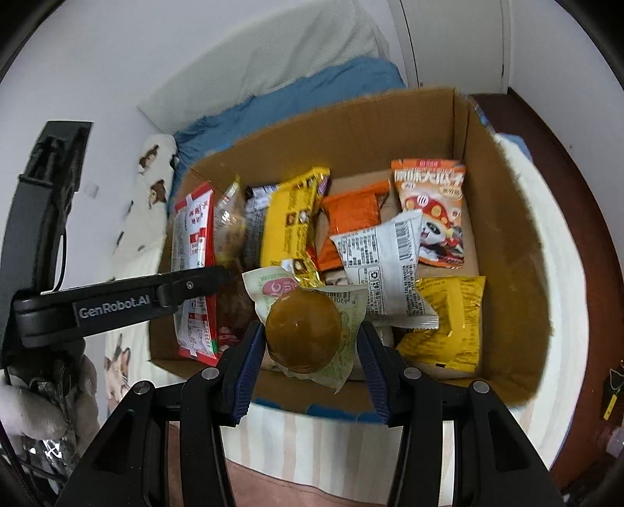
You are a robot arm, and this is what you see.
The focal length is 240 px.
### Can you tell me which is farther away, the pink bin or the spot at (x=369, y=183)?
I don't see the pink bin anywhere in the frame.

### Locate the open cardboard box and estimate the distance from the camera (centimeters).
(x=507, y=250), 13.7 cm

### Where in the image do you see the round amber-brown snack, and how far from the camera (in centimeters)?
(x=303, y=335), 10.4 cm

